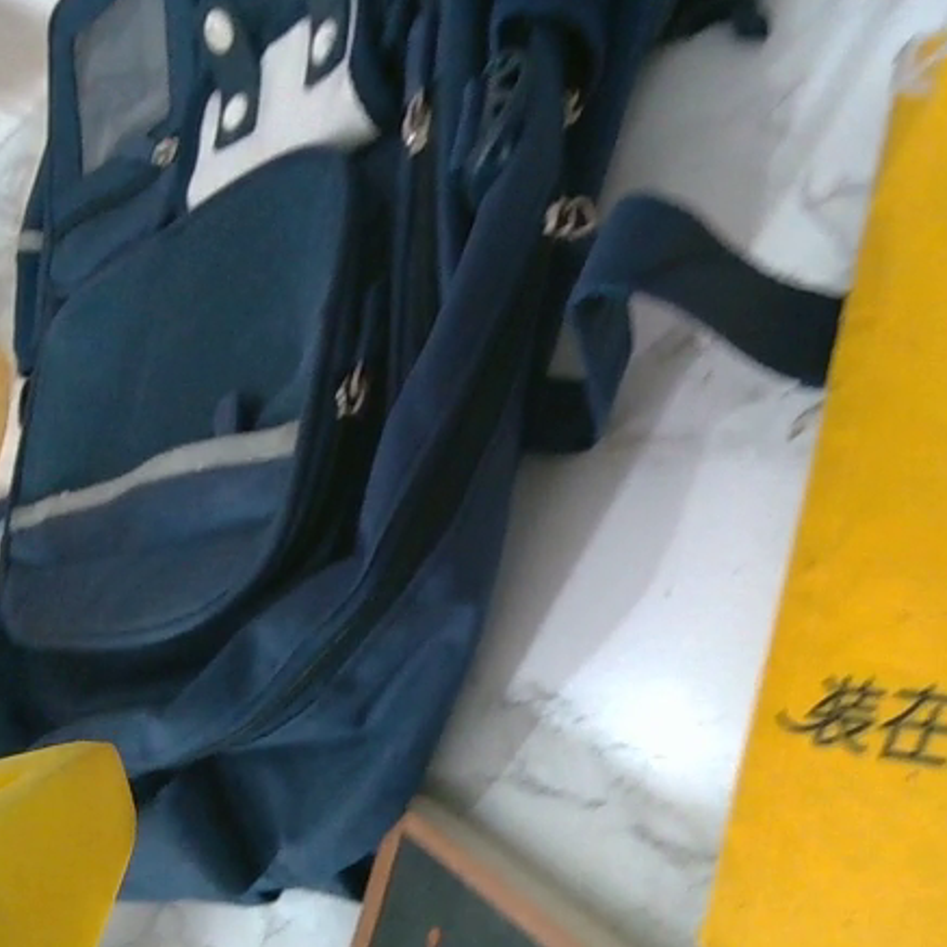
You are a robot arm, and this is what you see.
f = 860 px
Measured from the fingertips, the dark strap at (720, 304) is 12 centimeters away.
